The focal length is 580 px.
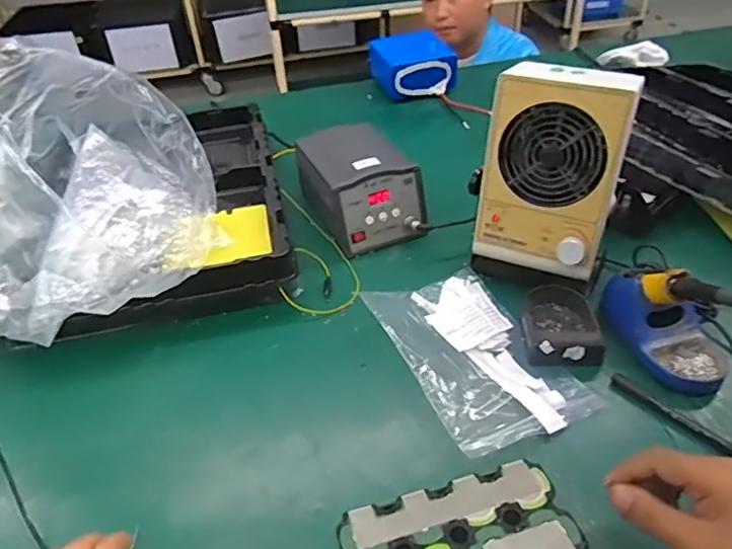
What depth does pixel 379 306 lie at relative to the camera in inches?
25.35

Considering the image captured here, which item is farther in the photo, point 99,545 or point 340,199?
point 340,199

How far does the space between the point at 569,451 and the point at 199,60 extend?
100.67 inches

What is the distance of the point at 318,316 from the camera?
691mm

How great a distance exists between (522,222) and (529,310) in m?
0.101

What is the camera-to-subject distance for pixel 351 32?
2559 mm

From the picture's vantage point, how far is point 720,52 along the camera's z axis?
52.19 inches

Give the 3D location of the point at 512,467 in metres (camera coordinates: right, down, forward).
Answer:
(0.095, 0.125, 0.375)

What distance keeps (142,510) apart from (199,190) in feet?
1.188

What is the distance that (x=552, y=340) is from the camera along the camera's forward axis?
23.75 inches

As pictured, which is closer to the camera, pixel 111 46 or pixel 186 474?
pixel 186 474

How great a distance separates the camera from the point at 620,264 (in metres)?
0.730

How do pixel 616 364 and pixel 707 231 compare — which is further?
pixel 707 231

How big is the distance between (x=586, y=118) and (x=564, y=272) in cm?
17.4

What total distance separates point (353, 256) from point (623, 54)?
78.7cm

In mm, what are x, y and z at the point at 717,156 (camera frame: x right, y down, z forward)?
(452, -152, 746)

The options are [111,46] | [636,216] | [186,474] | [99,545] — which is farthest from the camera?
[111,46]

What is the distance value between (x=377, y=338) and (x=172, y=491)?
0.261 m

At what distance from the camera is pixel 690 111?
898 mm

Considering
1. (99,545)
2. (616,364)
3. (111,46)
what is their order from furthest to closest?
(111,46), (616,364), (99,545)

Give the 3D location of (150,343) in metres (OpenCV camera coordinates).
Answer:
(-0.246, 0.079, 0.663)

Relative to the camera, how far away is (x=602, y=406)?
57.0 cm

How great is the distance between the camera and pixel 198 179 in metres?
0.702
